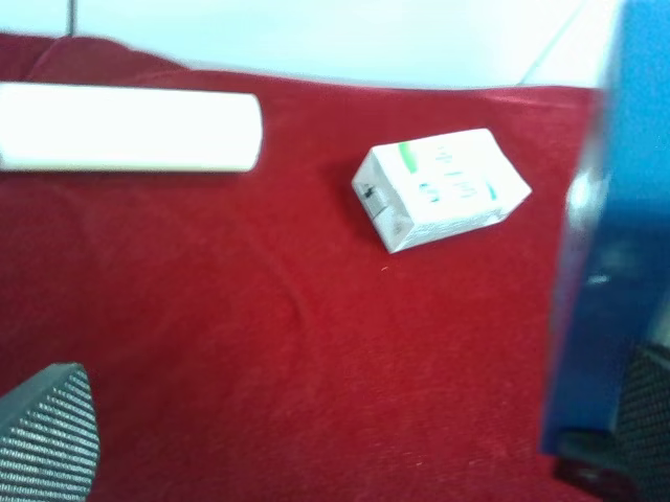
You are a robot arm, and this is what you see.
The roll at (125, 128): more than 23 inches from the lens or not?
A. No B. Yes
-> A
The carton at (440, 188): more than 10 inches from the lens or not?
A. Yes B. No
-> A
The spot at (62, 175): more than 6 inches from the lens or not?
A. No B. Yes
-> B
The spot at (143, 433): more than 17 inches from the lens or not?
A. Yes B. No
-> B
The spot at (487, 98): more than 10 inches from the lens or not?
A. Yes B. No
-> A
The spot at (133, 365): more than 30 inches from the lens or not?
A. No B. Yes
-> A
